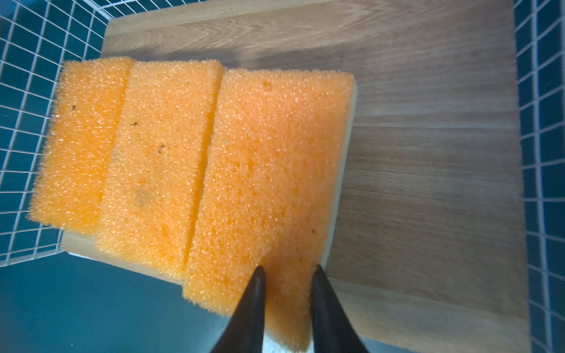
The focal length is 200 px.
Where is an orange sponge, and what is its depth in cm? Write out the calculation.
Position in the image: (277, 156)
Endpoints: (203, 190), (334, 214)
Apparent span = √((334 - 203)² + (214 - 190)²) = 133 px
Physical span ≈ 6.9 cm
Distance from the camera = focal length × physical span / apparent span = 200 × 6.9 / 133 = 10.4 cm
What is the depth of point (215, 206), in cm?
10.3
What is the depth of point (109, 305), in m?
0.17
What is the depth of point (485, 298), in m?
0.09
